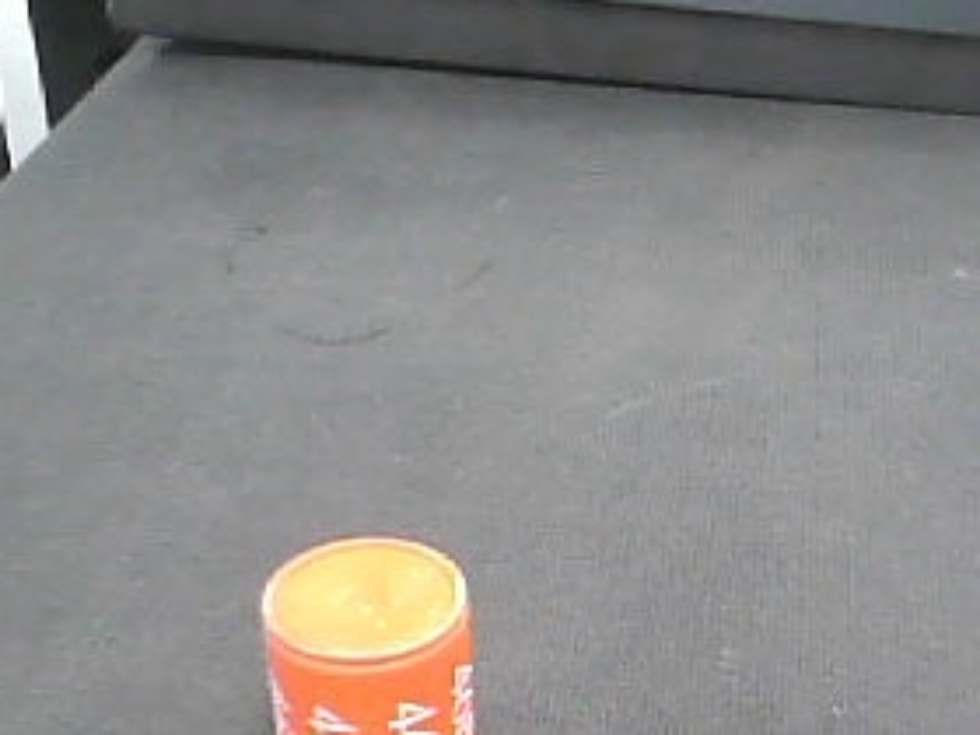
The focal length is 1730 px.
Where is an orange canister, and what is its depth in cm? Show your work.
Location: (365, 617)
Edges: (279, 728), (475, 719)
Size in the image = sqrt((475 - 279)^2 + (728 - 719)^2) = 196 px
True size: about 4.4 cm
Depth = focal length * true size / size in the image = 1730 * 4.4 / 196 = 38.8 cm
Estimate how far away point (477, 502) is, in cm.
56.4
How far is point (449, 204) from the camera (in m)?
0.740
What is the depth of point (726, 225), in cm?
74.0
